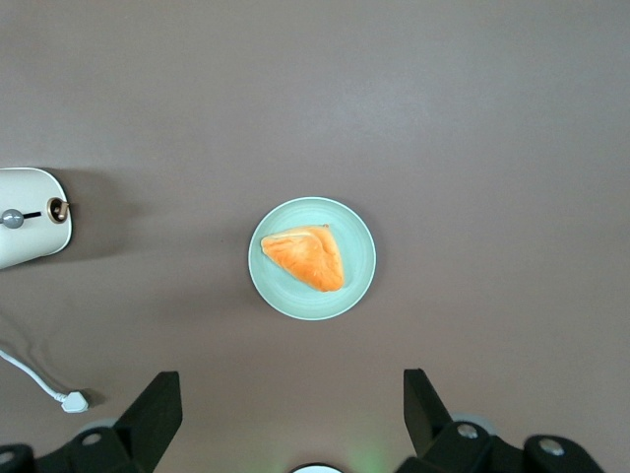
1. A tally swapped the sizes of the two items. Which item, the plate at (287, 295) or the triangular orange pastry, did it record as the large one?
The triangular orange pastry
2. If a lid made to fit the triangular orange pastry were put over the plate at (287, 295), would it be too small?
Yes
